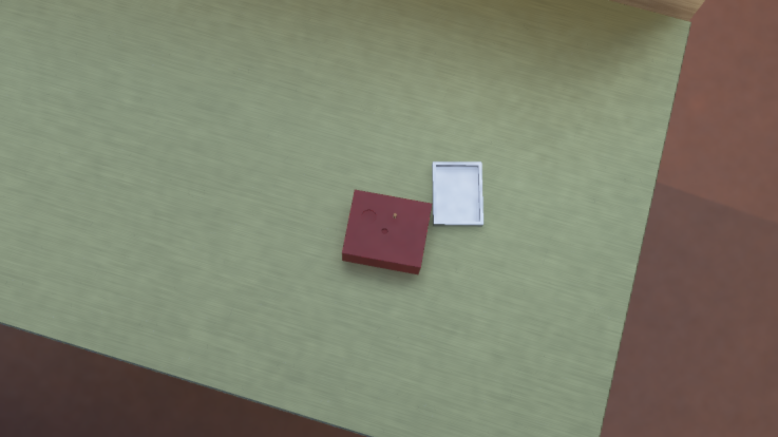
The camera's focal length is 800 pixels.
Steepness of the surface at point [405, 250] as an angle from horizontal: 0°
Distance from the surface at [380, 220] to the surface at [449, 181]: 13.4 cm
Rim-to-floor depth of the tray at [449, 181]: 0.8 cm
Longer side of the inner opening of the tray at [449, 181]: 8.7 cm
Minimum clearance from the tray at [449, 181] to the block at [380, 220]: 0.5 cm
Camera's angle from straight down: 17°
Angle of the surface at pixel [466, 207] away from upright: 90°
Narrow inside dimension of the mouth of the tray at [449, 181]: 6.4 cm
